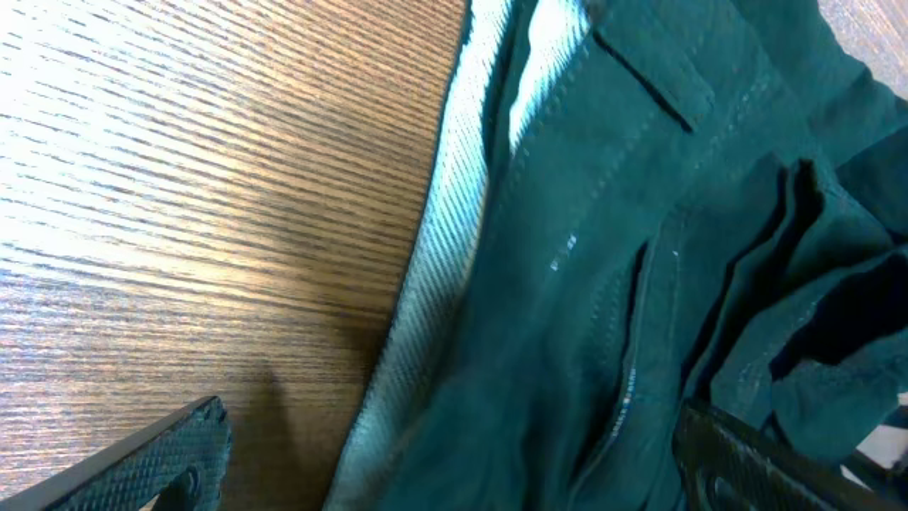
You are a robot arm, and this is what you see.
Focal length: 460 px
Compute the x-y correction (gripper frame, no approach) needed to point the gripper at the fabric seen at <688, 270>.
4.1 in to the right, 0.9 in down
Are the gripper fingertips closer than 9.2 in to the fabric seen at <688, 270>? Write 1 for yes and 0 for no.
1
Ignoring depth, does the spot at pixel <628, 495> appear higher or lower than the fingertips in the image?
lower
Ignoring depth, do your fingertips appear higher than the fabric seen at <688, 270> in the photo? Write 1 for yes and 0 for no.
0
